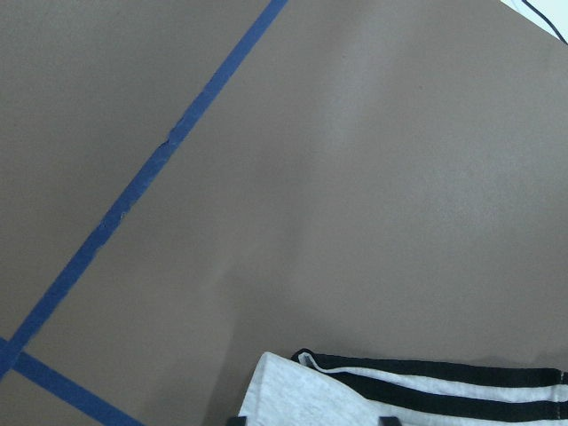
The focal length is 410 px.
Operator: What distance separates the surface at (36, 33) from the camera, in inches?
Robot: 10.3
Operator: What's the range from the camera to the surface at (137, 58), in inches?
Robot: 10.6
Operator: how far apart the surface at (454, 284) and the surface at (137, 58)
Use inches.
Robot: 10.1
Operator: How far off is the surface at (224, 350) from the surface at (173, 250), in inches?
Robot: 2.6
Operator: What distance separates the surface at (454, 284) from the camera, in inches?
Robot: 10.7
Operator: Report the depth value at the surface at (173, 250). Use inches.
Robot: 9.7
